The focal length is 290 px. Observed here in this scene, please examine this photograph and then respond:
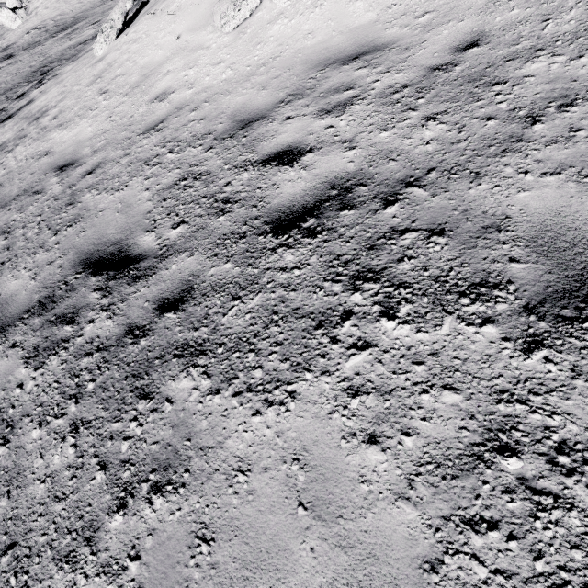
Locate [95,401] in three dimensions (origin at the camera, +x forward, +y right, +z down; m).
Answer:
(2.39, -1.61, 0.88)

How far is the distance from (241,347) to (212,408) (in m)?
0.45

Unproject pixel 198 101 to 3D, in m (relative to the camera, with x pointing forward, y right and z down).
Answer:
(5.00, -1.62, -3.27)

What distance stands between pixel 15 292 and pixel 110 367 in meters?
2.59

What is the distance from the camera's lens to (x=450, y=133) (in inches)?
104

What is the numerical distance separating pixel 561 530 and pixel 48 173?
28.0 feet

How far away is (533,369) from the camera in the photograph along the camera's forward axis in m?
1.55

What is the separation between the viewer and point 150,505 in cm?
179

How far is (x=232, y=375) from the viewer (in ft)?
6.83

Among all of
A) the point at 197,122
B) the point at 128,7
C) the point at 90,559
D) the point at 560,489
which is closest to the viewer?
the point at 560,489

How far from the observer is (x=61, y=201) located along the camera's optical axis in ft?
16.2

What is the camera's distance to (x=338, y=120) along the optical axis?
3.33m

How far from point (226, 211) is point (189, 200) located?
67 cm

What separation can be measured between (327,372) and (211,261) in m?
1.63

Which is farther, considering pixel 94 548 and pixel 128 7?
pixel 128 7

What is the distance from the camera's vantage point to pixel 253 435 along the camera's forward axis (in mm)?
1812

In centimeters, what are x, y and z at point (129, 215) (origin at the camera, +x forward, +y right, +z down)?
(387, -217, -103)

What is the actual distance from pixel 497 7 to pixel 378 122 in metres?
2.06

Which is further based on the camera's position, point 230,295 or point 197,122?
point 197,122

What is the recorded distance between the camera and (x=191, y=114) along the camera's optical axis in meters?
4.82

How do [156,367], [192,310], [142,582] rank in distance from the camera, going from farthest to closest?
[192,310] → [156,367] → [142,582]

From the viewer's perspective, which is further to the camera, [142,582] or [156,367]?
[156,367]

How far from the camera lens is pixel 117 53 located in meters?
7.49
